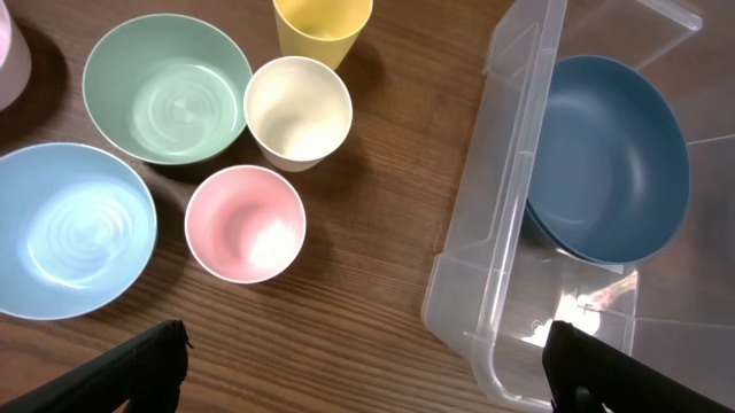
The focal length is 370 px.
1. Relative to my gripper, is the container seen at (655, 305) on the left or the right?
right
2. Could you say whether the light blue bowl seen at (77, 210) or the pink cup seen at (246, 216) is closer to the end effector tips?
the pink cup
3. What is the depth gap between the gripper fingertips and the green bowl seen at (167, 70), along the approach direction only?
26.9 cm
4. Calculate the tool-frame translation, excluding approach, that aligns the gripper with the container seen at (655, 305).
right 31.2 cm, down 20.1 cm
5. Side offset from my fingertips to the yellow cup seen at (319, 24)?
left 4.7 cm
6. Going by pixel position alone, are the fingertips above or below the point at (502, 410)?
above
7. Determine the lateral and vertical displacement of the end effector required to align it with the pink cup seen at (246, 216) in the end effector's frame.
left 10.3 cm, down 7.3 cm
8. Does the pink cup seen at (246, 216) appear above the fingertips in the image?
yes
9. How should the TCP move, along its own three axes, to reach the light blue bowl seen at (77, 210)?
left 23.0 cm, down 5.9 cm, forward 18.9 cm
